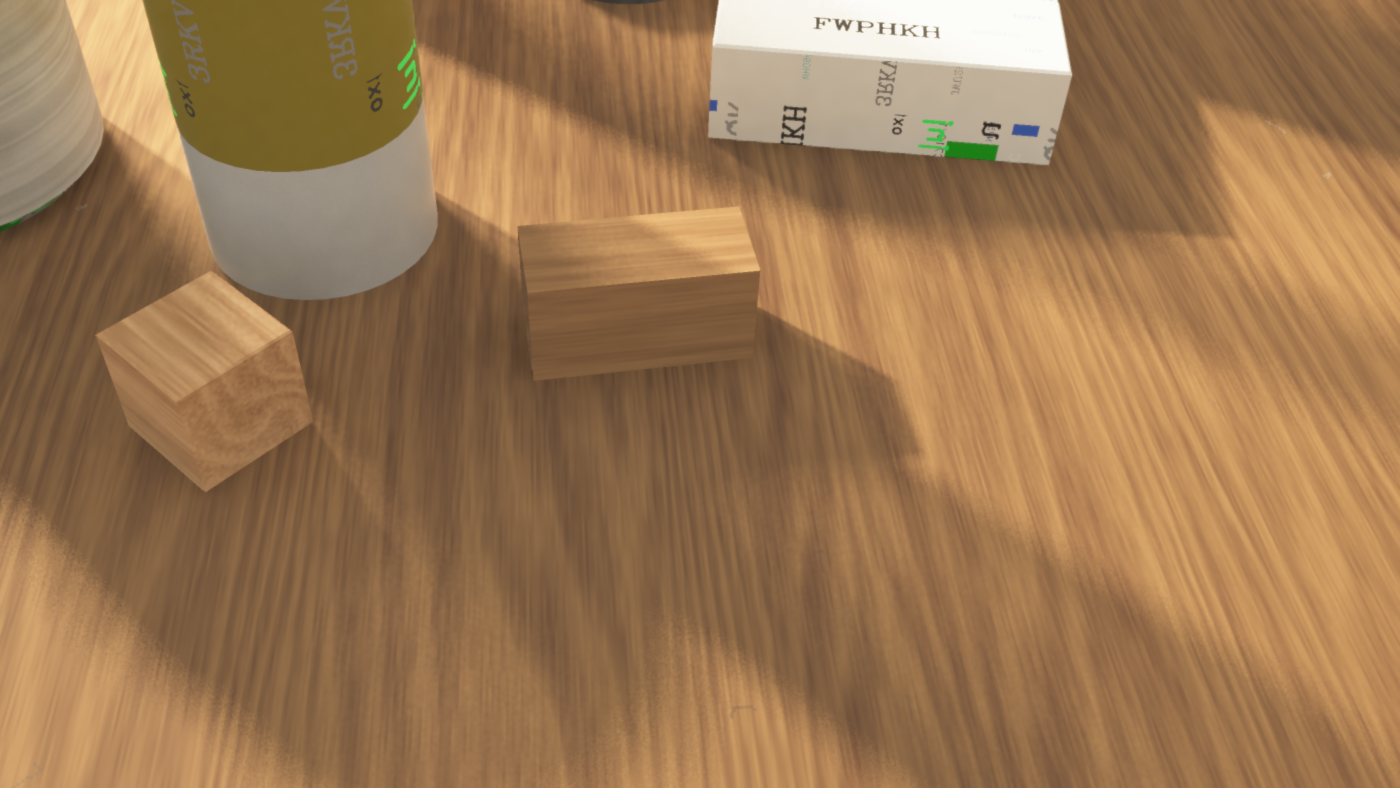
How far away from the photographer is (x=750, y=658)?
0.288m

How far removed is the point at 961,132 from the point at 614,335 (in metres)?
0.132

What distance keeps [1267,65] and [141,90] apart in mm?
350

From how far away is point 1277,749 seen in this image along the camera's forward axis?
0.278 meters

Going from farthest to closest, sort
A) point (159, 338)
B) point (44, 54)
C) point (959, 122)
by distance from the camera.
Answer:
point (959, 122) → point (44, 54) → point (159, 338)

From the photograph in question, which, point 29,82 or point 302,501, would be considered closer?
point 302,501

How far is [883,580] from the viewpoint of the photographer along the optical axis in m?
0.303

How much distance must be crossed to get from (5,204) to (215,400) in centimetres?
11.0

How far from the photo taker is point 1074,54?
0.454m

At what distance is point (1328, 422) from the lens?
13.45 inches

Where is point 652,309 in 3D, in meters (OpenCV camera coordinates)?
(-0.011, -0.020, 0.332)

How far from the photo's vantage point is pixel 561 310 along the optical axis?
12.89 inches

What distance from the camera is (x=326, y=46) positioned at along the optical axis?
12.28 inches

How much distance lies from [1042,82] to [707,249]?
120 mm

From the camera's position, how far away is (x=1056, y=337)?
1.179 feet

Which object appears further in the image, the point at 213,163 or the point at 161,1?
the point at 213,163

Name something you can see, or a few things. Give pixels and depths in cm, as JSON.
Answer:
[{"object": "cube", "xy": [207, 378], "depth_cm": 29.7}]

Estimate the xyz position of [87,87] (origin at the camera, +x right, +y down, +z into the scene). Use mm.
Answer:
(-166, -83, 384)
